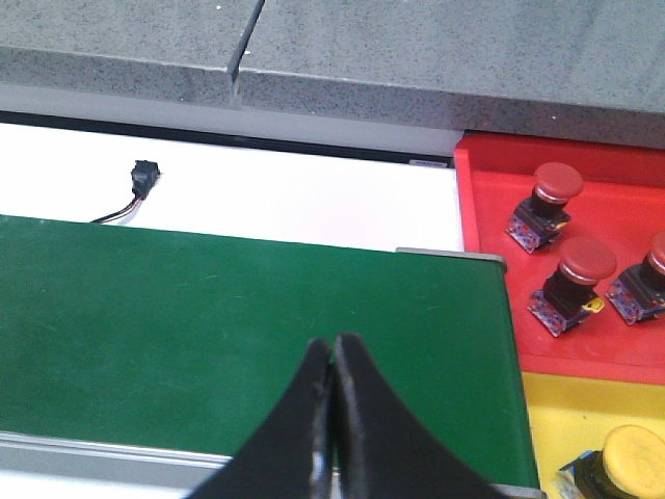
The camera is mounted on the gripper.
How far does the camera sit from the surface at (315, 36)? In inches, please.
From the viewpoint of this photo, the surface at (315, 36) is 19.6 in away.
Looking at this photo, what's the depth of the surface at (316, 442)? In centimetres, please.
From the viewpoint of this photo, the surface at (316, 442) is 7.4 cm away.
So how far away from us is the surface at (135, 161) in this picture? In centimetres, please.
The surface at (135, 161) appears at a camera distance of 51.1 cm.
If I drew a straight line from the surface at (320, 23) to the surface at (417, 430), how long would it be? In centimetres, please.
The estimated distance from the surface at (417, 430) to the surface at (320, 23) is 50.2 cm.
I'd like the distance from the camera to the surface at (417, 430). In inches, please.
The surface at (417, 430) is at a depth of 3.0 in.
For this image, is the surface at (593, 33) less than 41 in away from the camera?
yes
